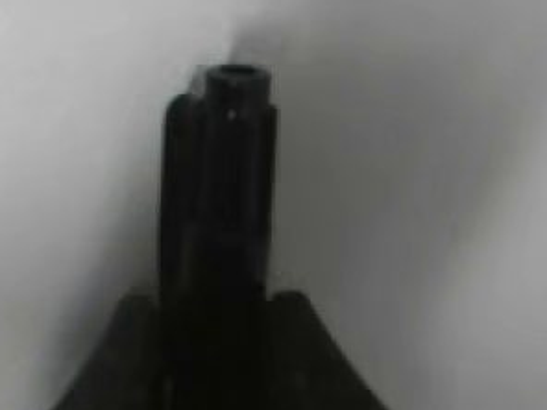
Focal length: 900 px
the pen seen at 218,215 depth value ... 10.7 centimeters
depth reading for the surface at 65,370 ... 12.6 centimeters
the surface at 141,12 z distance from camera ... 10.6 centimeters
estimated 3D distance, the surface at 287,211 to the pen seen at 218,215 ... 1.5 centimeters
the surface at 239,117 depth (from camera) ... 10.3 centimeters
